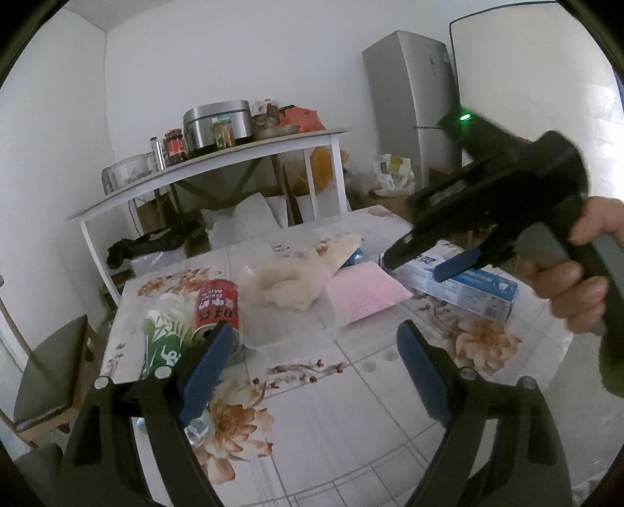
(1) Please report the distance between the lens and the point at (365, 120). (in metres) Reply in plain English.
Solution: The z-distance from the camera to the point at (365, 120) is 1.940 m.
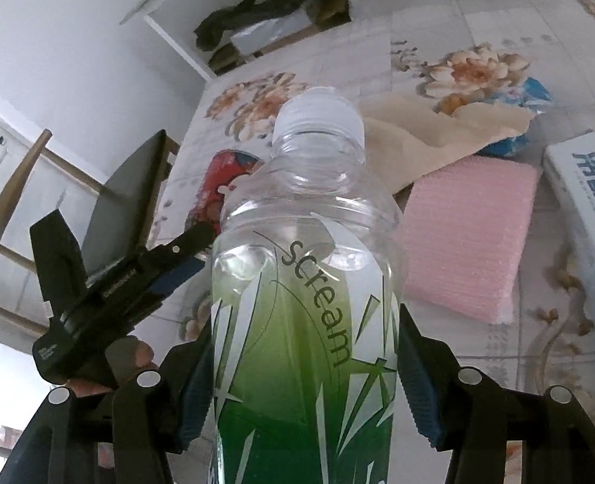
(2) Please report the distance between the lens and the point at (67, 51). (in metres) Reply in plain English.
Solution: The z-distance from the camera to the point at (67, 51) is 0.991 m.
